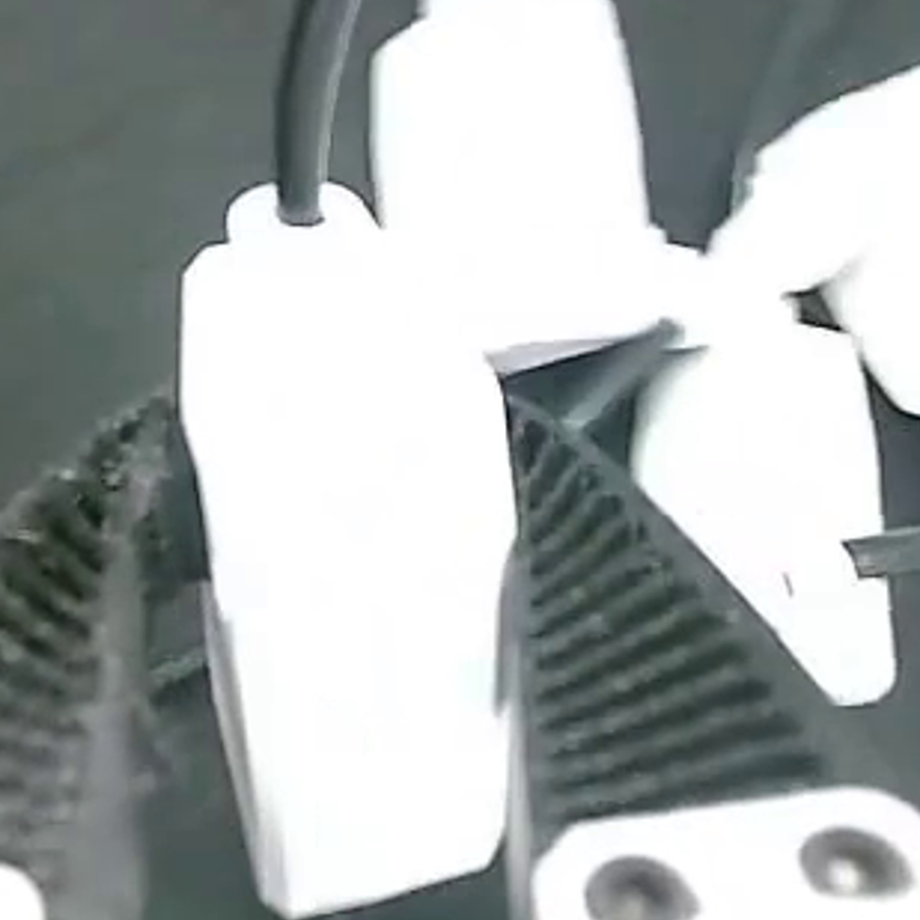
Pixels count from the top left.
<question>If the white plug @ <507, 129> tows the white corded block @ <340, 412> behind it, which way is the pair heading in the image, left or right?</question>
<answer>Right.</answer>
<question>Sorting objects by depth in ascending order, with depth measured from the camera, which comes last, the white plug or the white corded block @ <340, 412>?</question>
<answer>The white plug.</answer>
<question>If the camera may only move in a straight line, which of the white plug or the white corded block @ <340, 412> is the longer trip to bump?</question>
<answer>The white plug.</answer>
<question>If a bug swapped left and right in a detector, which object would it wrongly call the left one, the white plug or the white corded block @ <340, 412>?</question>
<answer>The white plug.</answer>
